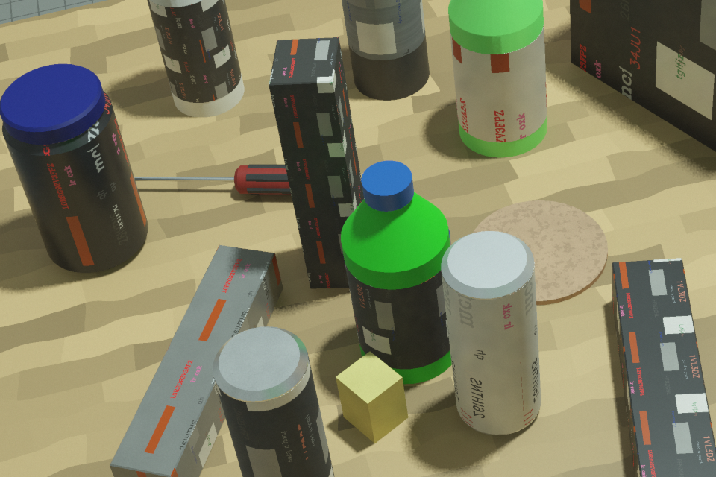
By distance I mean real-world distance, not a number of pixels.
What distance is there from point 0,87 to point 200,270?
0.292m

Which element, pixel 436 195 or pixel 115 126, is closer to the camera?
pixel 115 126

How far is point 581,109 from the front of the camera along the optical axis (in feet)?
3.749

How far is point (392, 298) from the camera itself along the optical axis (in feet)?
3.013

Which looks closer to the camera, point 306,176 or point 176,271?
point 306,176

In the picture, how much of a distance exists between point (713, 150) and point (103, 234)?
43.9cm

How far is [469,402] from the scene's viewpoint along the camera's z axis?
36.31 inches

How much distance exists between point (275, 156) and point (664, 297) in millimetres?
334

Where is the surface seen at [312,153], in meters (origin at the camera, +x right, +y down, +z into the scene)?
(-0.028, -0.053, 0.953)

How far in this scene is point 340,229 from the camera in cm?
100.0

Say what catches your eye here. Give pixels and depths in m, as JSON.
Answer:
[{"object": "can", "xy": [493, 331], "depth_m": 0.865}, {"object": "bottle", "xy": [398, 274], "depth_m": 0.903}]

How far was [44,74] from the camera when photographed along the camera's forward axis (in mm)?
1021

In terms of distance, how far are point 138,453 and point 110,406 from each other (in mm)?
85

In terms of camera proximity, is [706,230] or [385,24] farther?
[385,24]

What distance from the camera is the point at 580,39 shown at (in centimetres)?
115.4

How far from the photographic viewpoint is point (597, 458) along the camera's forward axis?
0.919 meters

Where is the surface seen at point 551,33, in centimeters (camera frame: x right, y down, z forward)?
(15.4, -16.4, 121.0)

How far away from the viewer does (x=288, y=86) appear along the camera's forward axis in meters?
0.915
